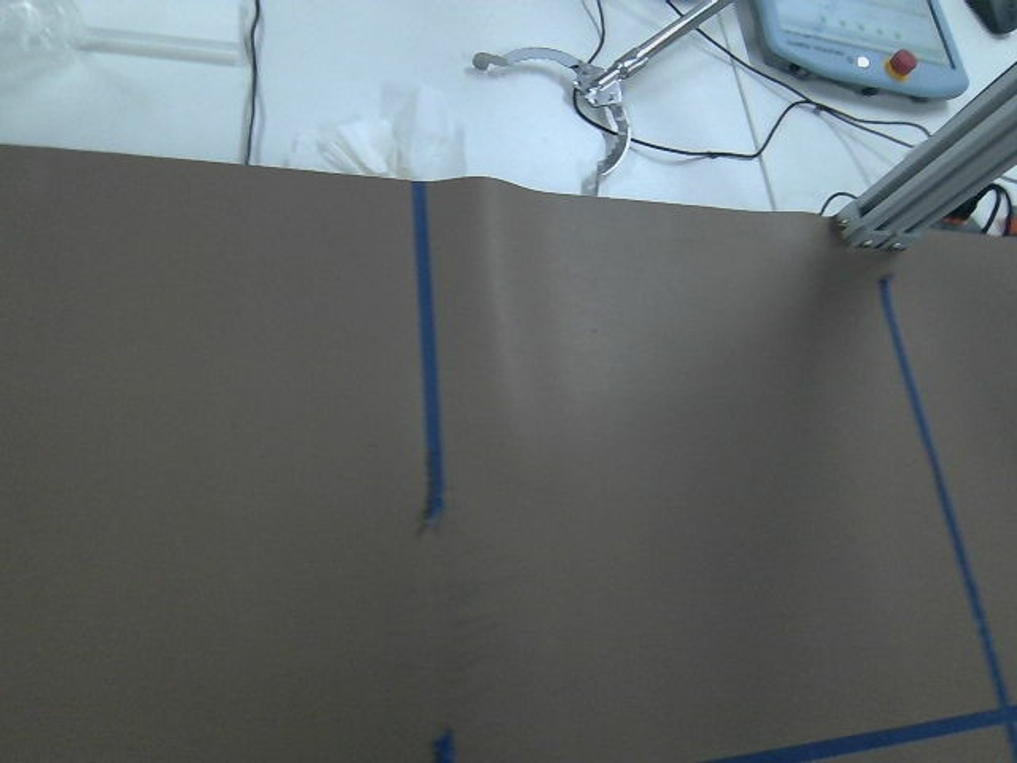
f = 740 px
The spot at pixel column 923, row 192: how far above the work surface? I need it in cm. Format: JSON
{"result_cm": 7.9}
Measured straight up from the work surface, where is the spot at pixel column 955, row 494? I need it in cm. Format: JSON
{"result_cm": 0.0}
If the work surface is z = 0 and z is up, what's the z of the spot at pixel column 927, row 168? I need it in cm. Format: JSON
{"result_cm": 9.7}
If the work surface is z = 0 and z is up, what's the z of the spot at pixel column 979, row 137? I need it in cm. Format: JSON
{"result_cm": 14.0}
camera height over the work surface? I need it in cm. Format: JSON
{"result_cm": 42.8}
